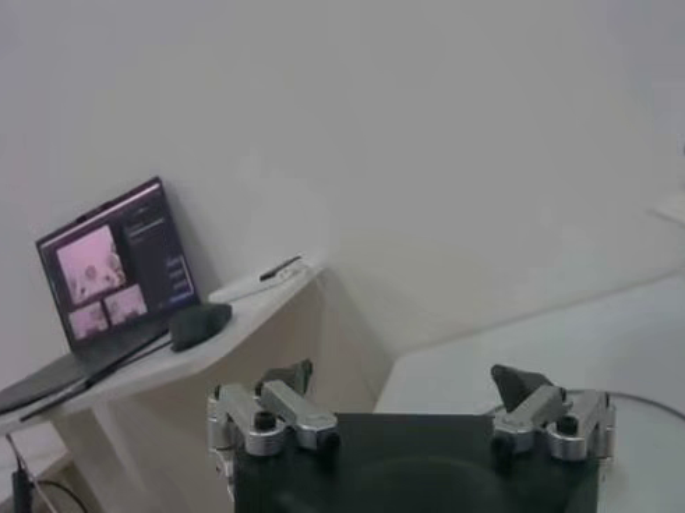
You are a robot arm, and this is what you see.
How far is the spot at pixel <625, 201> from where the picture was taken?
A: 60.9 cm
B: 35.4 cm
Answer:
A: 60.9 cm
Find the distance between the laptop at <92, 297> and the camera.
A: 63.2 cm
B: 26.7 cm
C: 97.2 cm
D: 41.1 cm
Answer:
C: 97.2 cm
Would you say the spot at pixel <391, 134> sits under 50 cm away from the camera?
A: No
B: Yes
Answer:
A: No
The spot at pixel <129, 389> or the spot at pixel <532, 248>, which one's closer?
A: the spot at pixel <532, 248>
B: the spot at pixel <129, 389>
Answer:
B: the spot at pixel <129, 389>
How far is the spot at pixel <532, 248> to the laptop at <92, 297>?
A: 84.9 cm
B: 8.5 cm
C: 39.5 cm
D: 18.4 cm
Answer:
A: 84.9 cm
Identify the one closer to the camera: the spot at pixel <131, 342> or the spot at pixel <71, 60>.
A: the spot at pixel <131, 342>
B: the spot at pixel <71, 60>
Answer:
A: the spot at pixel <131, 342>
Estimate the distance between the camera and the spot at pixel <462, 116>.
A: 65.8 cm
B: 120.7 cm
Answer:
A: 65.8 cm
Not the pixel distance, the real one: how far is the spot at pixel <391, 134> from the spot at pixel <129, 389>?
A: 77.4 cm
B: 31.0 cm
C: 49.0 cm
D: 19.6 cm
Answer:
C: 49.0 cm
